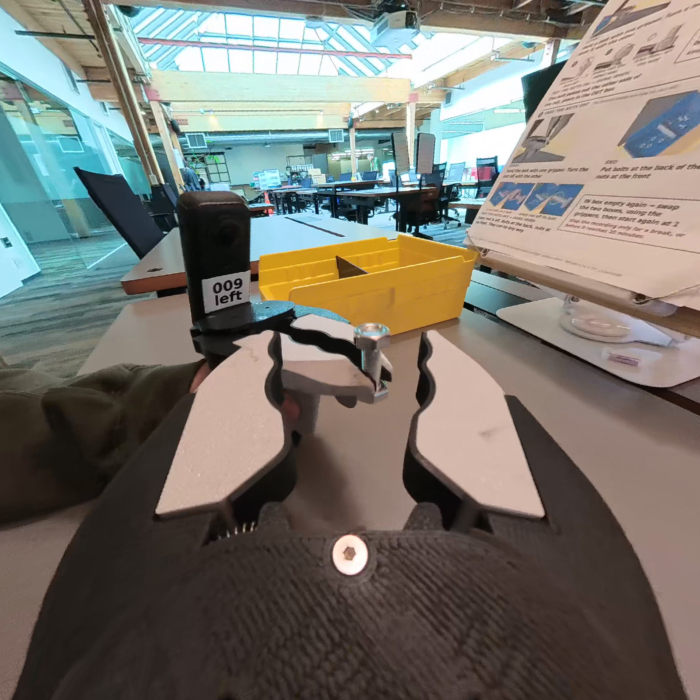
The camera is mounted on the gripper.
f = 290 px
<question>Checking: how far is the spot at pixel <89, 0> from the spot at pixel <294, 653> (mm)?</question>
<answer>Close to 5809 mm.</answer>
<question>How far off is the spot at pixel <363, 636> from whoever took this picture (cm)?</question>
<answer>I'd say 4.1 cm.</answer>
